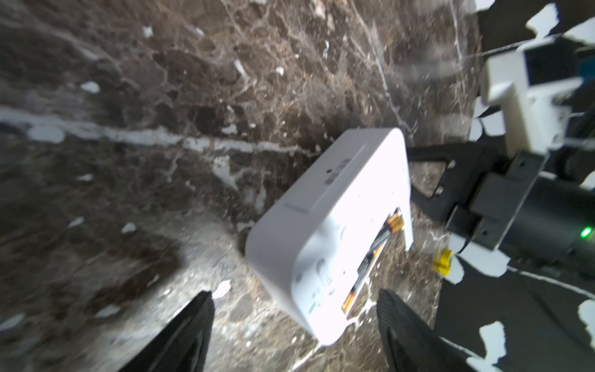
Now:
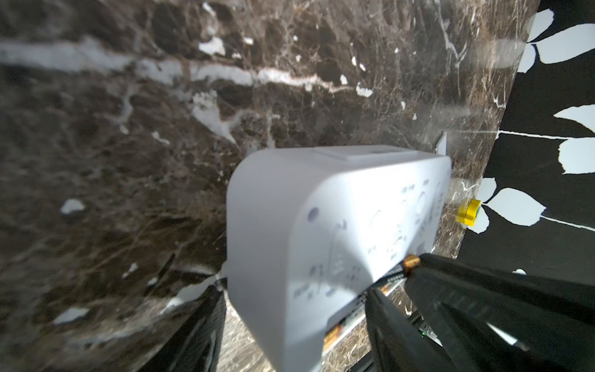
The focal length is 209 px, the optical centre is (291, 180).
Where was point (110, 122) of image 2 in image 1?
[162, 174]
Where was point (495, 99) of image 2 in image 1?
hidden
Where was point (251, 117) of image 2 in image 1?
[250, 173]
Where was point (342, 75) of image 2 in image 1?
[317, 145]
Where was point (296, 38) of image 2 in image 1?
[284, 122]
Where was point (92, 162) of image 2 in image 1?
[147, 199]
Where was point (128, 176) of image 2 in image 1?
[166, 209]
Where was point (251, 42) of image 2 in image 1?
[254, 126]
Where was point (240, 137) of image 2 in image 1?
[242, 186]
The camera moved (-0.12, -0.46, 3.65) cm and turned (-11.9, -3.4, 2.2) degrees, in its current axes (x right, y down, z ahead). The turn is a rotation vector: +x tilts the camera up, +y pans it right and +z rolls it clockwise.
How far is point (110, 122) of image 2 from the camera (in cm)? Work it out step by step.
Match in image 1: (162, 174)
Lens distortion: small
With the camera's turn undone = (162, 174) rotated by (11.9, 3.4, -2.2) degrees = (175, 135)
Parallax in x = 175 - 110 = 65 px
Pixels from centre = 175 - 291 = -116 px
Depth = (focal length · move right - pixels from centre · move ahead) / parallax = (209 · (-0.12) - (-116) · 3.65) / 65 = (-25.08 - (-423.4)) / 65 = 398.32 / 65 = 6.1 cm
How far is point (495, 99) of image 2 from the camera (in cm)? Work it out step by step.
Match in image 1: hidden, so can't triangulate
Depth ≈ 39.7 cm
